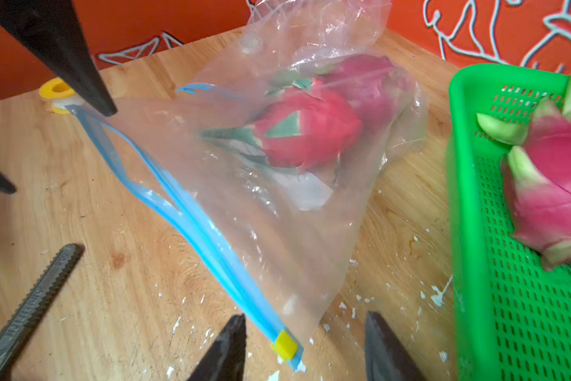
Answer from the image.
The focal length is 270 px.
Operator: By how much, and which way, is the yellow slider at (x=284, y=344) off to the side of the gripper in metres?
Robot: 0.014 metres left.
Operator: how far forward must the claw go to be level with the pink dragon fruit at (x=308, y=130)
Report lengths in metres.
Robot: It's 0.203 metres.
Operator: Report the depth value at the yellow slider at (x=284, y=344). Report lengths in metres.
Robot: Around 0.162 metres.
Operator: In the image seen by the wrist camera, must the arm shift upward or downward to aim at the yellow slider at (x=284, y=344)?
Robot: The gripper should go down.
